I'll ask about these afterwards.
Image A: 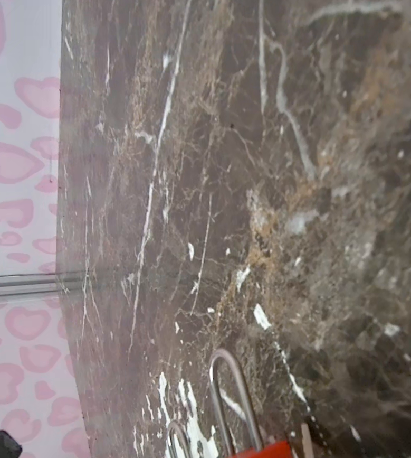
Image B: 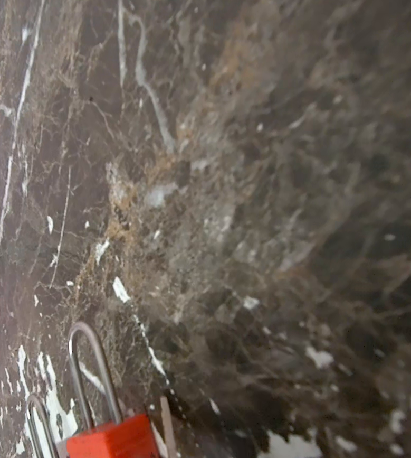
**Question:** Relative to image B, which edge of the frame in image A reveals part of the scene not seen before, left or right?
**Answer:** Left.

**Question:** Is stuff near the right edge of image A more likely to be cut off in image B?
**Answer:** No.

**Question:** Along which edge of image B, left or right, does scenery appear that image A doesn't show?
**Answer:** Right.

